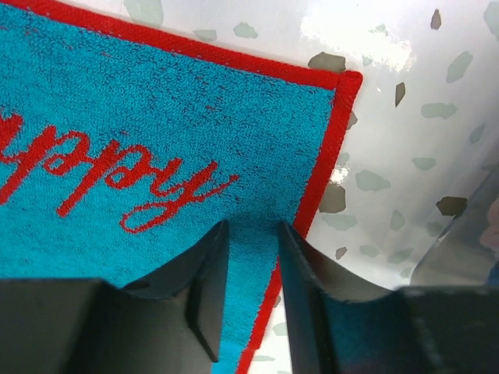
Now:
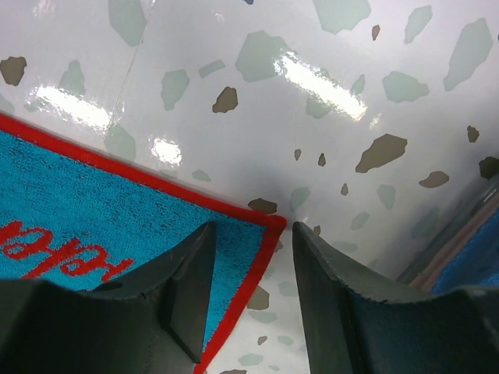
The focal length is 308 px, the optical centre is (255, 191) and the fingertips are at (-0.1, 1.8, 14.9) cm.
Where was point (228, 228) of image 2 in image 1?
[288, 100]
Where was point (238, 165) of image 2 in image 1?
[291, 7]
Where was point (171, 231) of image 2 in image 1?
[218, 113]
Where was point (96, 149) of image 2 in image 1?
[116, 14]
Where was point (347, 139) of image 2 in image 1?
out of view
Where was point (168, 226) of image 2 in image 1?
[213, 107]
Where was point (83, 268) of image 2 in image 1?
[128, 178]
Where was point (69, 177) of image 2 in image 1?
[93, 56]
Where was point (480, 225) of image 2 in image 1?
out of view
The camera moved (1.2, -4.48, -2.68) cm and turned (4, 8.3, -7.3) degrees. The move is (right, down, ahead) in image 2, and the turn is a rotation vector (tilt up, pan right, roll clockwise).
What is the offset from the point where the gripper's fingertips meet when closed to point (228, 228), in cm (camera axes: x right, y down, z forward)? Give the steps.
Same point in image 1: (288, 100)
Lens distortion: small
With the camera's turn undone = (288, 100) rotated by (-4, -8.3, 7.3) degrees = (253, 125)
Disparity in y = 125 - 228 = -103 px
Pixels from centre = 125 - 191 = -66 px
Depth = (focal length · move down - pixels from centre · move ahead) / disparity = (308 · (-4.48) - (-66) · (-2.68)) / (-103) = (-1379.84 - 176.88) / (-103) = -1556.72 / (-103) = 15.1 cm
Right of the camera = (x - centre x) · depth / focal length = (228 - 255) · 15.1 / 308 = -1.3 cm
Down from the camera = (y - centre y) · depth / focal length = (228 - 191) · 15.1 / 308 = 1.8 cm
From the fingertips = (right, down, depth) - fingertips = (-1.3, 1.8, 15.1) - (-0.1, 1.8, 14.9) = (-1.2, 0.0, 0.2) cm
Would the fingertips close on that exact spot? yes
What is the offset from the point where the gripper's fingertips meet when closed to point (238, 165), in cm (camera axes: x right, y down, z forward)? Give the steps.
Same point in image 1: (291, 7)
Lens distortion: small
With the camera's turn undone = (291, 7) rotated by (-4, -8.3, 7.3) degrees = (266, 40)
Disparity in y = 40 - 165 = -125 px
Pixels from centre = 40 - 191 = -151 px
Depth = (focal length · move down - pixels from centre · move ahead) / disparity = (308 · (-4.48) - (-151) · (-2.68)) / (-125) = (-1379.84 - 404.68) / (-125) = -1784.52 / (-125) = 14.3 cm
Right of the camera = (x - centre x) · depth / focal length = (238 - 255) · 14.3 / 308 = -0.8 cm
Down from the camera = (y - centre y) · depth / focal length = (165 - 191) · 14.3 / 308 = -1.2 cm
From the fingertips = (right, down, depth) - fingertips = (-0.8, -1.2, 14.3) - (-0.1, 1.8, 14.9) = (-0.7, -3.0, -0.6) cm
Would the fingertips close on that exact spot? no
